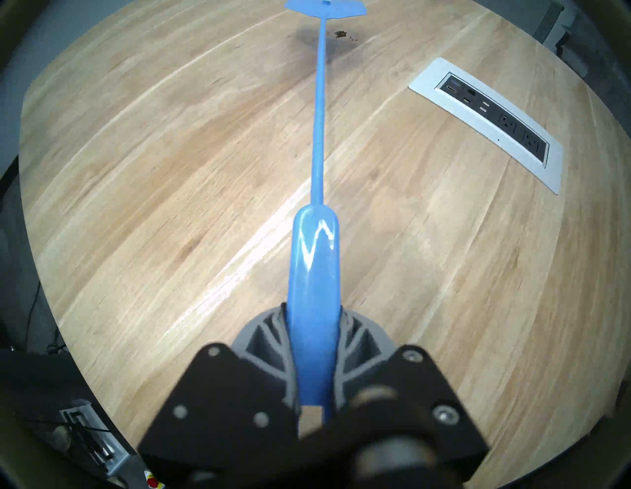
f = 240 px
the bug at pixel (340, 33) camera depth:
337 mm
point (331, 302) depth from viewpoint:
108 mm
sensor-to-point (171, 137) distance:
256 mm
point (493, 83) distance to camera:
321 mm
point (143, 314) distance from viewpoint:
192 mm
